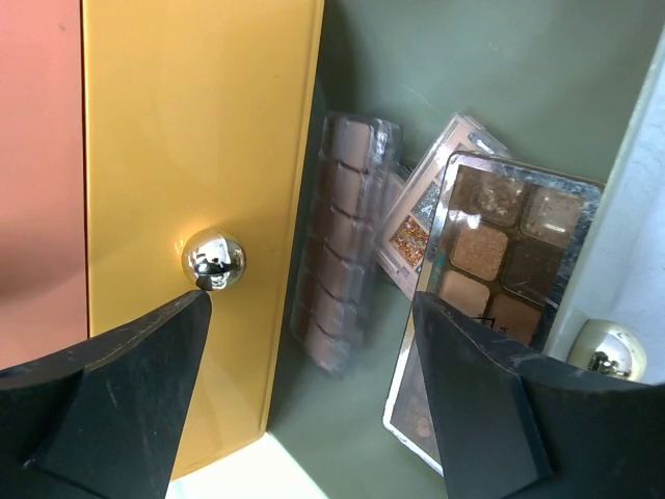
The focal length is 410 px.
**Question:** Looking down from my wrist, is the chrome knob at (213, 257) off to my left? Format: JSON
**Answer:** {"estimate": true}

